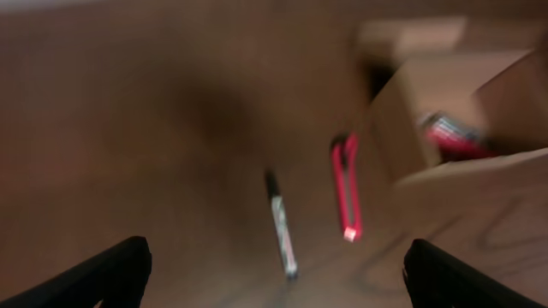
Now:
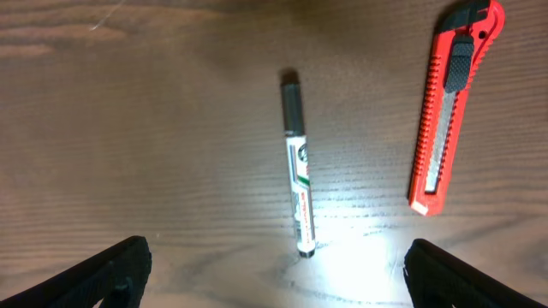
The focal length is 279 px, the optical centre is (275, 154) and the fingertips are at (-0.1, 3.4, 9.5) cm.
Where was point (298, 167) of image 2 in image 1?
[280, 216]
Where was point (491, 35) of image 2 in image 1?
[353, 148]
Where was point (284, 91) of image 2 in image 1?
[267, 176]
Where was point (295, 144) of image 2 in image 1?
[277, 201]
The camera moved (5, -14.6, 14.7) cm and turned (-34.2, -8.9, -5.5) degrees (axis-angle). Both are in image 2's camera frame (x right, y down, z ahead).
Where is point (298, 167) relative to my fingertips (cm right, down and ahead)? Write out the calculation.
Match in image 1: (280, 216)
Lens distortion: small
Corrected for the turn = (280, 216) rotated by (34.2, 8.9, 5.5) degrees = (329, 45)
Parallax in y = 45 - 167 = -122 px
Pixels from centre = 45 - 154 = -109 px
Depth = (focal length * move down - pixels from centre * move ahead) / parallax = (279 * (-14.6) - (-109) * 14.7) / (-122) = (-4073.4 - (-1602.3)) / (-122) = -2471.1 / (-122) = 20.3 cm
Right of the camera = (x - centre x) * depth / focal length = (298 - 275) * 20.3 / 279 = 1.7 cm
Down from the camera = (y - centre y) * depth / focal length = (167 - 154) * 20.3 / 279 = 0.9 cm
From the fingertips = (right, down, depth) - fingertips = (1.7, 0.9, 20.3) - (-0.1, 3.4, 9.5) = (1.8, -2.5, 10.8) cm
Would the fingertips close on that exact spot? no
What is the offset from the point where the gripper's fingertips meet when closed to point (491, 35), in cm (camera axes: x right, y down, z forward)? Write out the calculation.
Match in image 1: (353, 148)
Lens distortion: small
Corrected for the turn = (353, 148) rotated by (34.2, 8.9, 5.5) degrees = (438, -38)
Parallax in y = -38 - 35 = -73 px
Pixels from centre = -38 - 154 = -192 px
Depth = (focal length * move down - pixels from centre * move ahead) / parallax = (279 * (-14.6) - (-192) * 14.7) / (-73) = (-4073.4 - (-2822.4)) / (-73) = -1251 / (-73) = 17.1 cm
Right of the camera: about 13.4 cm
Down from the camera: about -7.4 cm
From the fingertips = (right, down, depth) - fingertips = (13.4, -7.4, 17.1) - (-0.1, 3.4, 9.5) = (13.5, -10.8, 7.6) cm
Would the fingertips close on that exact spot? no
